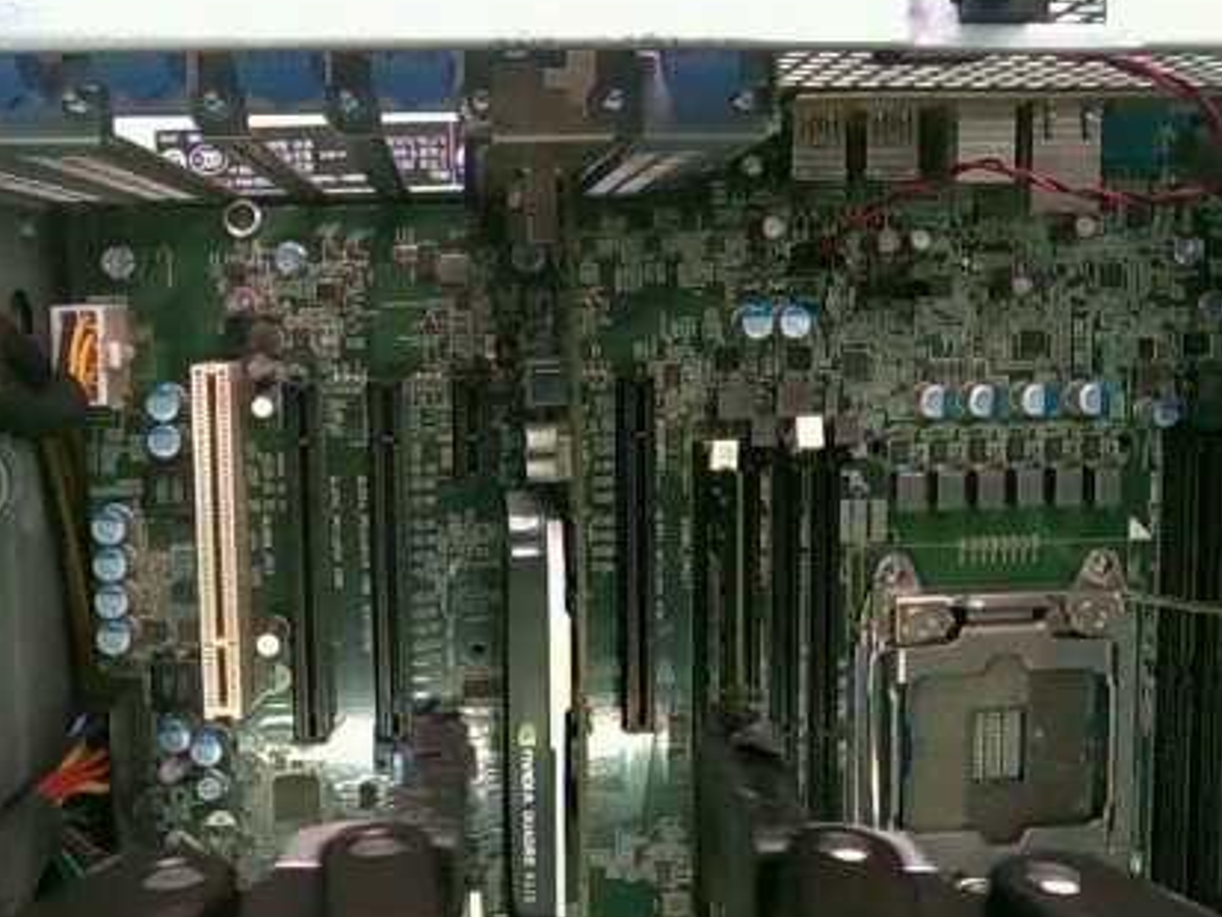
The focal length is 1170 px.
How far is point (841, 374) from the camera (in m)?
0.296
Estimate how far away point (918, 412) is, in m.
0.296
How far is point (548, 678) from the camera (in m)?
0.225
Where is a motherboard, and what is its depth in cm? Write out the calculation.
Position in the image: (690, 462)
Endpoints: (102, 652), (1162, 545)
Size in the image = √((1162 − 102)² + (652 − 545)²) = 1065 px
Actual size ≈ 27.2 cm
Distance = focal length × actual size ÷ size in the image = 1170 × 27.2 ÷ 1065 = 29.9 cm
